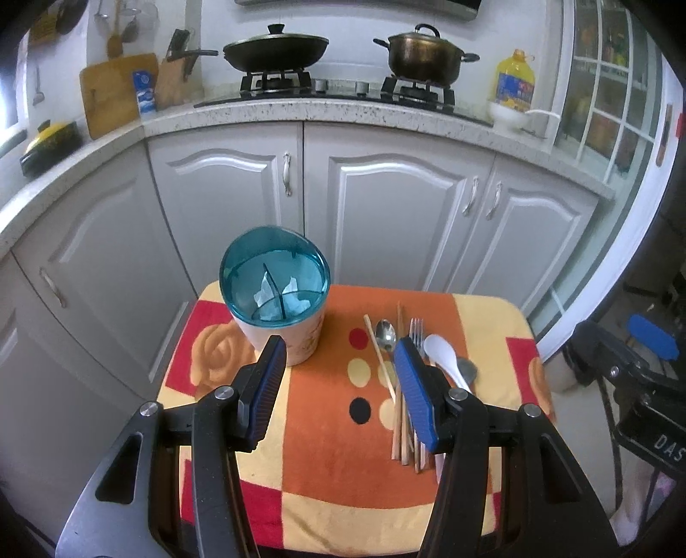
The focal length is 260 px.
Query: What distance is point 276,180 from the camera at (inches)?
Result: 23.1 in
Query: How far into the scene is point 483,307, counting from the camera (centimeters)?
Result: 42.0 cm
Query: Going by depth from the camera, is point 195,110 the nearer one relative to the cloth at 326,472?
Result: No
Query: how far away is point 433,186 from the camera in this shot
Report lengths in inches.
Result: 22.3 in
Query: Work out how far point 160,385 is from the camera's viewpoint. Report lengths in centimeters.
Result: 68.6 cm
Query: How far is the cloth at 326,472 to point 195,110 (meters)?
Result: 0.721 m
